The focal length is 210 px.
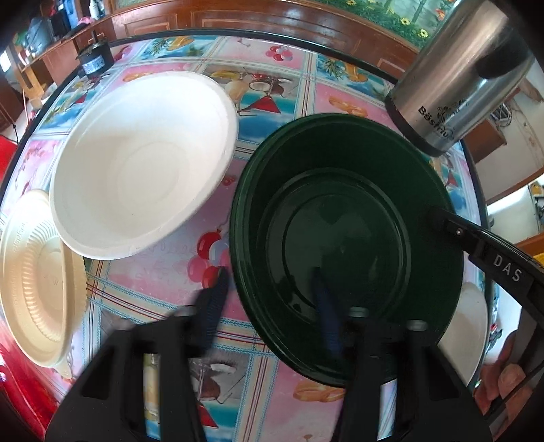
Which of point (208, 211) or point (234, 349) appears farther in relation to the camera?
point (208, 211)

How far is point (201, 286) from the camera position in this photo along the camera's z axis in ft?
0.45

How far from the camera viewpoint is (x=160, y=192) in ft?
0.49

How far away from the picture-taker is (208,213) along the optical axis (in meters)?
0.15

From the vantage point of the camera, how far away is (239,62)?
0.712 feet

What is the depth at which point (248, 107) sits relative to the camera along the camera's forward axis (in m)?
0.19

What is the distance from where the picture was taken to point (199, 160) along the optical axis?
0.492 feet

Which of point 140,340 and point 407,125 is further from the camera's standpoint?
point 407,125

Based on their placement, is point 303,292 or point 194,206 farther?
point 303,292

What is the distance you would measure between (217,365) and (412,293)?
16.5 centimetres

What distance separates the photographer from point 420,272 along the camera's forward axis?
14.4 cm

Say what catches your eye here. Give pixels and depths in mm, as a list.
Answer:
- dark green bowl [347,245]: 162 mm
- white paper bowl [143,163]: 153 mm

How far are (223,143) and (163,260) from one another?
9.3 cm

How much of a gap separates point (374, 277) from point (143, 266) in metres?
0.18

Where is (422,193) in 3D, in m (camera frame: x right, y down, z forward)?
(0.130, -0.024, 0.143)

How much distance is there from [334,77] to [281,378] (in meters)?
0.35

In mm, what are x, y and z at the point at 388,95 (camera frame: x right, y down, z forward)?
(174, -187, 230)

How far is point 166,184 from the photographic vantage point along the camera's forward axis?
15.2 centimetres
